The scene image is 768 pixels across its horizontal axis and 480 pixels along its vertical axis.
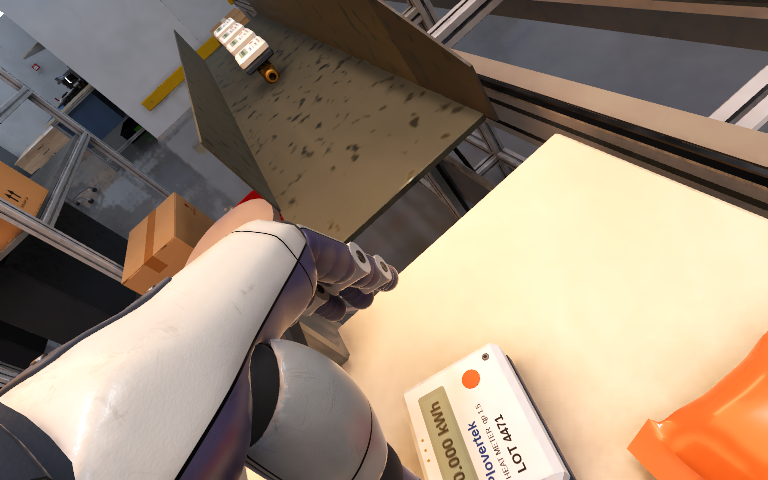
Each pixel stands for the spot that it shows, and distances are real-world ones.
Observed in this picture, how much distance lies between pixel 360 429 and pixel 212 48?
5.521 m

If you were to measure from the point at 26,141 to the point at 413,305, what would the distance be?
9.984 meters

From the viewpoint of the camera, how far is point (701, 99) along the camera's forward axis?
1.347 metres

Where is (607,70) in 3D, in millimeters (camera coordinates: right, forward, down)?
(860, 1651, -652)

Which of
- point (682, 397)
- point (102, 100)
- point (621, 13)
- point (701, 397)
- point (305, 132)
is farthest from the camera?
point (102, 100)

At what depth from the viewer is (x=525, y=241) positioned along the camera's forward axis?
1.107 ft

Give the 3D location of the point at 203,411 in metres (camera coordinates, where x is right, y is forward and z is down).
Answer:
(-0.031, 0.075, 0.030)

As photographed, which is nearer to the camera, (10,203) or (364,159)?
(364,159)

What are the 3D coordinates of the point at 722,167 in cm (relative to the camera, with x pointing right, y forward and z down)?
(23.7, 30.0, -5.1)

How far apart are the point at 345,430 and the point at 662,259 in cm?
25.6

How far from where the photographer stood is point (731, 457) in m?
0.185

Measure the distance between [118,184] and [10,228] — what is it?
3.873m

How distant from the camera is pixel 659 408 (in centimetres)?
22.9

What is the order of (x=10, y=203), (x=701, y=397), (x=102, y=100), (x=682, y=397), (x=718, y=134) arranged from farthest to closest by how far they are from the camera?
(x=102, y=100), (x=10, y=203), (x=718, y=134), (x=682, y=397), (x=701, y=397)

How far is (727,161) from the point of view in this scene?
0.967 feet

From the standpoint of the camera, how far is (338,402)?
0.099 meters

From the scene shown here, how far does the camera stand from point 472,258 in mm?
357

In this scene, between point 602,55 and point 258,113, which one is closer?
point 258,113

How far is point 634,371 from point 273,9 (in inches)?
48.17

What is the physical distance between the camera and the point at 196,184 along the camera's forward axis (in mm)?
3500

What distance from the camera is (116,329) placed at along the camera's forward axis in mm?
81

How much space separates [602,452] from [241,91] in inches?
41.65

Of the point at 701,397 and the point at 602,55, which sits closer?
the point at 701,397
